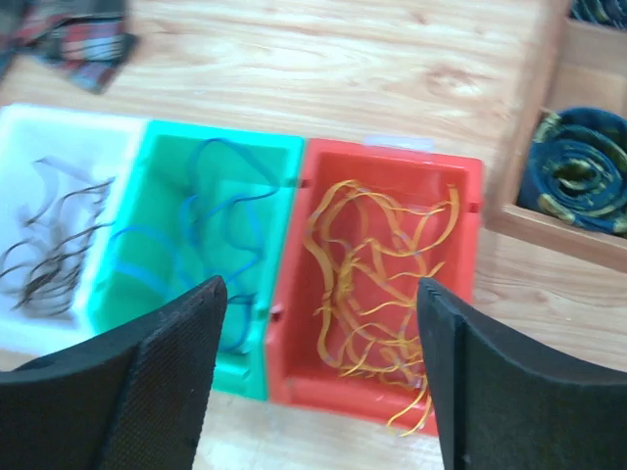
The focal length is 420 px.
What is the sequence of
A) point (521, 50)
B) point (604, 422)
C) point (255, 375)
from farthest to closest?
point (521, 50) → point (255, 375) → point (604, 422)

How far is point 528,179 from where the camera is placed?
277 mm

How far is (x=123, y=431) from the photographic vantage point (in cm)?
7.9

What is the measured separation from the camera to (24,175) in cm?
35.0

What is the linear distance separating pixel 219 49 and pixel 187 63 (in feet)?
0.115

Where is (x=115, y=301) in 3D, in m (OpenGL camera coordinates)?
(-0.134, -0.045, -0.294)

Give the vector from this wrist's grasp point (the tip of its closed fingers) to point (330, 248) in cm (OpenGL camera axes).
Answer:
(1.1, 0.8, -18.1)

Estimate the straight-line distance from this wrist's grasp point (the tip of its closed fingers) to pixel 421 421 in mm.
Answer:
166

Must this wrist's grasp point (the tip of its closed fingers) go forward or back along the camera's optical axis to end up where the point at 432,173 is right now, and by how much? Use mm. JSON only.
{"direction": "forward", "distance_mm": 134}

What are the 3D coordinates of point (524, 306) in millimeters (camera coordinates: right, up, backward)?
(162, -55, -313)

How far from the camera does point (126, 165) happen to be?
1.014 feet

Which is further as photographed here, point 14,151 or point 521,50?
point 521,50

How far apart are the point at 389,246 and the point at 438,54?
0.191m

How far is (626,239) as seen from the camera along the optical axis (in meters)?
0.273

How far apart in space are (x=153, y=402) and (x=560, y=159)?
312mm

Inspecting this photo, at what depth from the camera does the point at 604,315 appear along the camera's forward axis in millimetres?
302

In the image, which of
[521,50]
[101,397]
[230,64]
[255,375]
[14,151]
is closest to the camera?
[101,397]

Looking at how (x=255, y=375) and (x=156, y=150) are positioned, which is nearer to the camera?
(x=255, y=375)

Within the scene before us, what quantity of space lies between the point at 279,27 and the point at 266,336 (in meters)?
0.312

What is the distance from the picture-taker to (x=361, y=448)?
1.003 feet

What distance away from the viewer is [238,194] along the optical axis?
37.2 cm

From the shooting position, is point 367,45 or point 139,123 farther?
point 367,45

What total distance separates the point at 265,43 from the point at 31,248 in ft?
0.921

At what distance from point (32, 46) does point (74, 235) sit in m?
0.221

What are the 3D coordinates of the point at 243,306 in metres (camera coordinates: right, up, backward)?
(-0.056, -0.058, -0.344)

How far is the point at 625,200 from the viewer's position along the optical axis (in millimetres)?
276

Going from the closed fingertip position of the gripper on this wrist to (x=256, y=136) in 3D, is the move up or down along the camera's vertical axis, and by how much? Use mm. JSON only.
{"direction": "up", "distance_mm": 88}
